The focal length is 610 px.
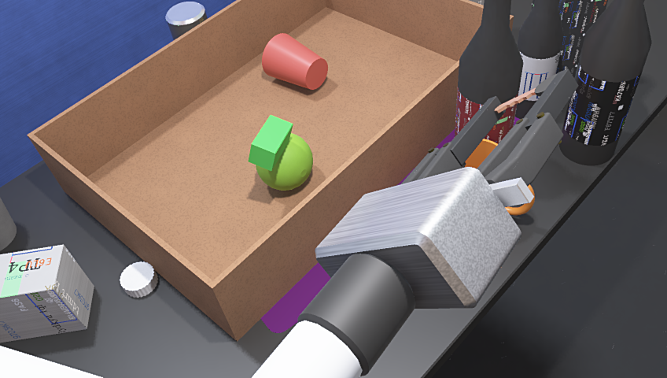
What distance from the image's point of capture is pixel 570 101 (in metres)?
0.828

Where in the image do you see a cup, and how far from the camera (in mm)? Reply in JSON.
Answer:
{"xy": [293, 62], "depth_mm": 986}

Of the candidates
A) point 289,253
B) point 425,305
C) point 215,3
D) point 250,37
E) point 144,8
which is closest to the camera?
point 425,305

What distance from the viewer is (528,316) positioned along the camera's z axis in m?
1.492

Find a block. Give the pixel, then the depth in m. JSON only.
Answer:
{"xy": [270, 142], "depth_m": 0.780}

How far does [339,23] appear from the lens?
1.153 meters

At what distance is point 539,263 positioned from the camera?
1.588 meters

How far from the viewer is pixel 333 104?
1.003 meters

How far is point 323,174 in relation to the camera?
90.2cm

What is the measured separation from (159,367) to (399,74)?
600mm

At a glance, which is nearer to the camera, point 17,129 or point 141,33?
point 17,129

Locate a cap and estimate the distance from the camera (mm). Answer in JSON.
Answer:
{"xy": [138, 279], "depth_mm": 794}

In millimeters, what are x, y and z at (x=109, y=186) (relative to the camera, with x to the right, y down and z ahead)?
(-341, -4, 932)

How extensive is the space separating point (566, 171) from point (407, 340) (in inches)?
13.66

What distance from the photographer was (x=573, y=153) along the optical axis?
864 mm

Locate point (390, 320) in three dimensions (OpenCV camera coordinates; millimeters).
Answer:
(28, 65, 303)

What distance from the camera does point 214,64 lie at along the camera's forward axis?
1042 millimetres

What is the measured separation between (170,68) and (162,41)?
1.025 feet

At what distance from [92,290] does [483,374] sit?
94.2cm

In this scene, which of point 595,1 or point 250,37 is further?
point 250,37
